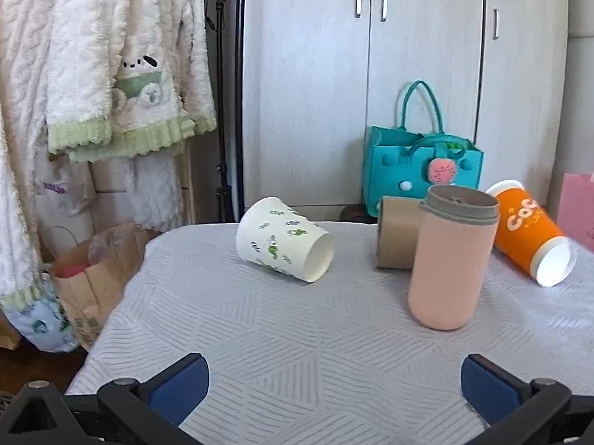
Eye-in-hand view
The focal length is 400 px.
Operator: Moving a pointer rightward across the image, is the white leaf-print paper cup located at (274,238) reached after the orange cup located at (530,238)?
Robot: No.
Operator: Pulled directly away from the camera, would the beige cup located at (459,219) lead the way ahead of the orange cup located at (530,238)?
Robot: No.
